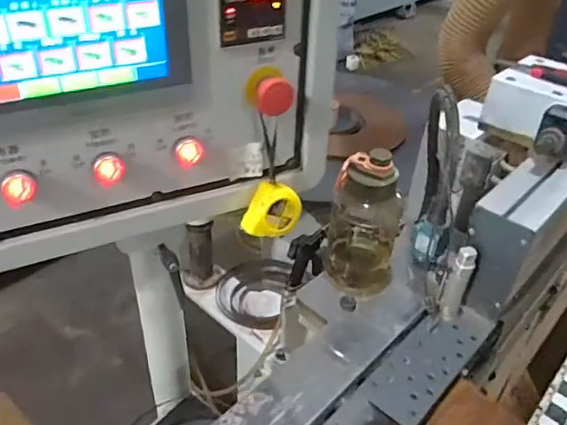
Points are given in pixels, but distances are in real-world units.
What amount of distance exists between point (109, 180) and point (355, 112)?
1006 millimetres

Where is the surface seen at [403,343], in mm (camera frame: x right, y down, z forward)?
(178, 194, 763)

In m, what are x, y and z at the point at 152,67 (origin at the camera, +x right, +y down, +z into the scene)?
(-0.118, -0.131, 0.459)

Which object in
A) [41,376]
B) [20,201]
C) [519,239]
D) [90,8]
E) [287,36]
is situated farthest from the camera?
[41,376]

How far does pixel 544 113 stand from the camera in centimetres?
75.4

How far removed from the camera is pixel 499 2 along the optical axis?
105.4 cm

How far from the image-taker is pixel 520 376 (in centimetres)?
163.9

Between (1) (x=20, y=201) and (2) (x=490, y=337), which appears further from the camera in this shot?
(2) (x=490, y=337)

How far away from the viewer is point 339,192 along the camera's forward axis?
2.605ft

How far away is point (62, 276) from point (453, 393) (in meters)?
1.665

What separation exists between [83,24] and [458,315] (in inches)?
24.34

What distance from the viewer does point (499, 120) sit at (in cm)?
82.4

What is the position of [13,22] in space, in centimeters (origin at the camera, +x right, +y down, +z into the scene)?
(-20.8, -14.6, 39.0)

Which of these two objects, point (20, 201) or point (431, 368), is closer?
point (20, 201)

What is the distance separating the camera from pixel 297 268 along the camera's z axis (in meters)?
1.056

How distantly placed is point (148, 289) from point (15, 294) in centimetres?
146.3

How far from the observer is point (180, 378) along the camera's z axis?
2.600 feet

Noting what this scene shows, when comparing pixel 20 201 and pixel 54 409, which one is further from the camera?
pixel 54 409

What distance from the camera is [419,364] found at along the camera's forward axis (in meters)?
0.689

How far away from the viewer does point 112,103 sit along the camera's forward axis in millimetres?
467

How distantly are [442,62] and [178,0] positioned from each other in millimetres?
889

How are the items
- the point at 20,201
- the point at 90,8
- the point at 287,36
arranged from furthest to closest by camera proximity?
the point at 287,36, the point at 20,201, the point at 90,8

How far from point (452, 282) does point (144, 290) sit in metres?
0.430
